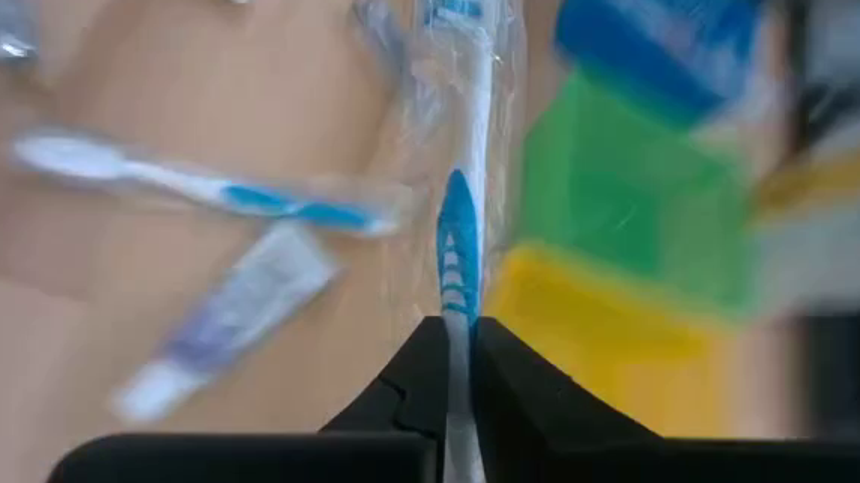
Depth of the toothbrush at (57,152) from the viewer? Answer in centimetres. Its depth is about 18.9 centimetres.
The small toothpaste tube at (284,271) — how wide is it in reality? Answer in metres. Somewhere near 0.027 metres.
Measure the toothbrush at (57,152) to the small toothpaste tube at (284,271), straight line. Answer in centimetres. About 10.0 centimetres apart.
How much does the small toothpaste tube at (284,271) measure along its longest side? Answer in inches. I make the small toothpaste tube at (284,271) about 4.1 inches.
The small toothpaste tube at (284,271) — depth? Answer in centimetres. Approximately 22.5 centimetres.
